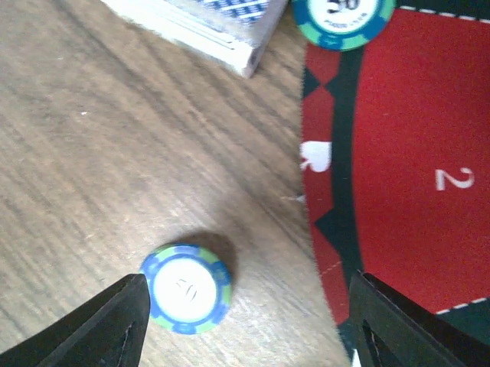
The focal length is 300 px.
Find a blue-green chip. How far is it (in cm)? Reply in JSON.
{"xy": [334, 24], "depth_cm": 12.1}
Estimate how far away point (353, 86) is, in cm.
12.5
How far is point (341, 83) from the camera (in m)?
0.125
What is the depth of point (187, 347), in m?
0.145
